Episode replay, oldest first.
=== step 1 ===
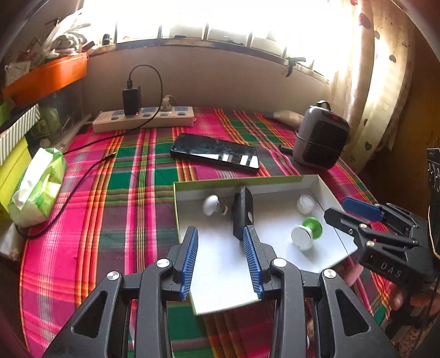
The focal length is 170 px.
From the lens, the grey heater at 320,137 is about 286 millimeters away.
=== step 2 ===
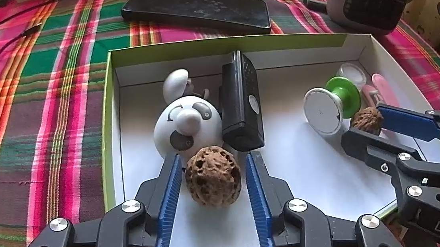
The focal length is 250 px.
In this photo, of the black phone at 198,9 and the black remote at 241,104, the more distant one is the black phone.
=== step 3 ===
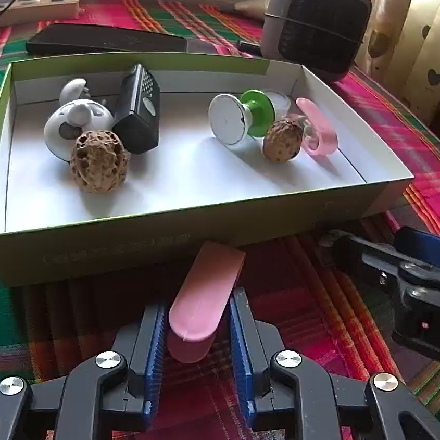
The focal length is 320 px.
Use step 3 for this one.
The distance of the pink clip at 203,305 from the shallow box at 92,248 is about 45 millimeters.
